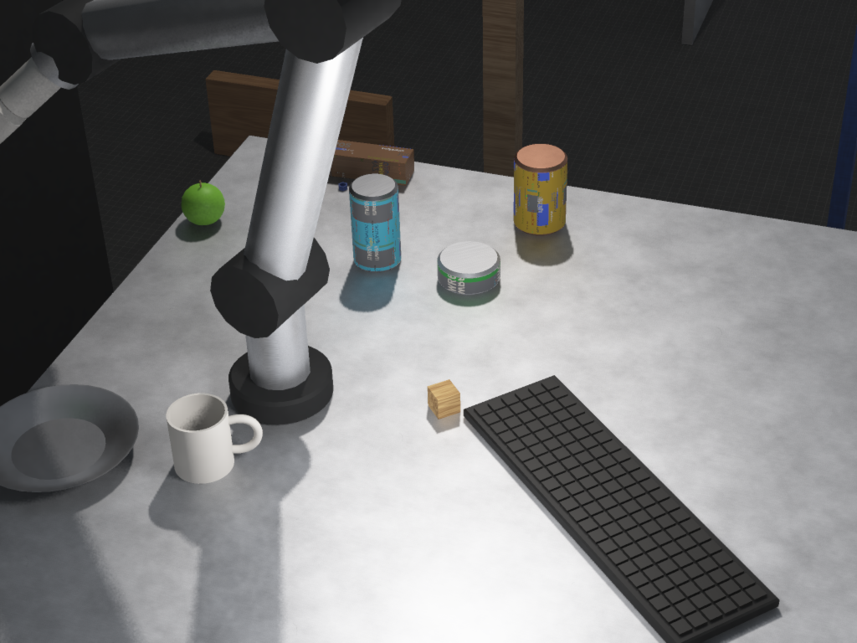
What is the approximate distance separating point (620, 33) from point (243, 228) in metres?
2.79

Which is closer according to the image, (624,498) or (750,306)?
(624,498)

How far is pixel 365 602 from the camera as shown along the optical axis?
1.66 meters

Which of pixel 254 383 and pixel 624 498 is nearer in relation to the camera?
pixel 624 498

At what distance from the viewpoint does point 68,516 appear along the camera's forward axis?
5.836 ft

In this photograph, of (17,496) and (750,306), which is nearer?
(17,496)

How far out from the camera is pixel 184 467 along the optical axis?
71.21 inches

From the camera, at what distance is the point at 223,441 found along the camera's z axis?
1.80m

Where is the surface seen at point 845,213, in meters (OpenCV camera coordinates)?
(0.928, -0.239, 3.507)

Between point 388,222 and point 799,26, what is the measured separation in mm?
3054

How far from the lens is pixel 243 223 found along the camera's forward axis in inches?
88.97

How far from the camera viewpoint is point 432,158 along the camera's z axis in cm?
423.7

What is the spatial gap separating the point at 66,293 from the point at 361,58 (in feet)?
7.41

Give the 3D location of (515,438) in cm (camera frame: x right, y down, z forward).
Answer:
(10.2, 13.6, 184.1)

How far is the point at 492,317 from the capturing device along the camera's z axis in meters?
2.06

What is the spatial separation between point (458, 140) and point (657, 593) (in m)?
2.79

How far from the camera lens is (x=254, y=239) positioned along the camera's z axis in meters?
1.77

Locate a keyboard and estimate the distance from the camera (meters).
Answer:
[621, 513], 1.735 meters

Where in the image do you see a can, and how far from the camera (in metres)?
[469,268], 2.092 metres
